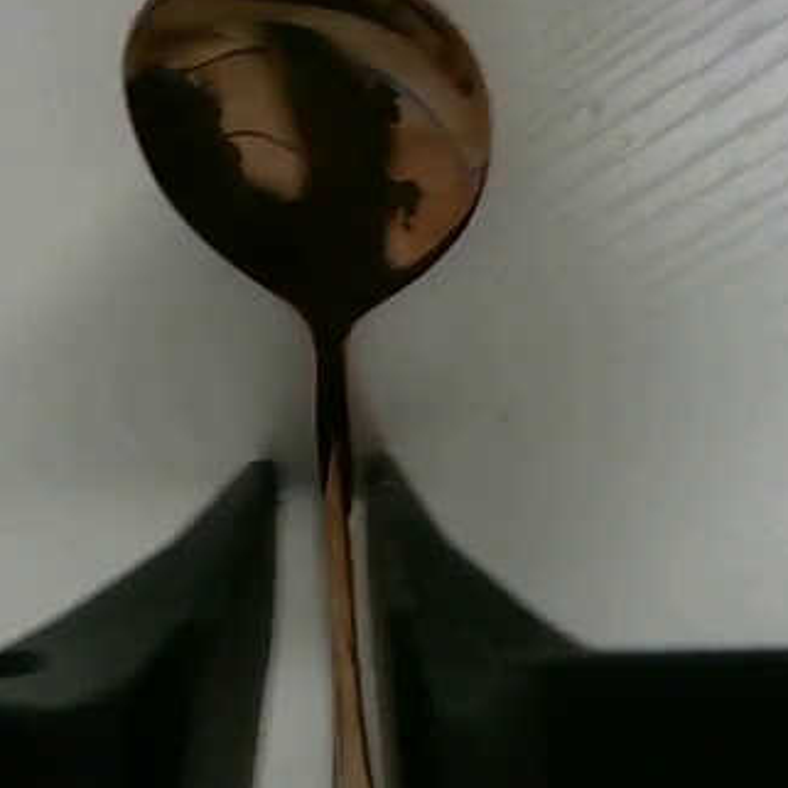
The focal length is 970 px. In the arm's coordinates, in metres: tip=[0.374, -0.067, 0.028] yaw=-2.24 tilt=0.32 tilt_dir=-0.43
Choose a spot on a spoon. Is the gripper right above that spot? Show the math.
Spoon: pixel (310, 123)
Going straight down, the gripper lands at: (322, 468)
Gap right in the picture ~ 0.001 m
Gap up in the picture ~ 0.058 m
Picture right, in the arm's axes = (cos(yaw), sin(yaw)) = (cos(-2.24), sin(-2.24)) = (-0.620, -0.784)
Picture up, in the arm's axes = (-sin(yaw), cos(yaw)) = (0.784, -0.620)
Move = gap right * picture right + gap up * picture up = 0.001 * (-0.620, -0.784) + 0.058 * (0.784, -0.620) = (0.045, -0.037) m
New position = tip + move = (0.374, -0.067) + (0.045, -0.037) = (0.419, -0.104) m
Distance to move = sqrt(0.045**2 + (-0.037)**2) = 0.058 m
Lined up (within 0.02 m)? 0.058 >= 0.02, so no
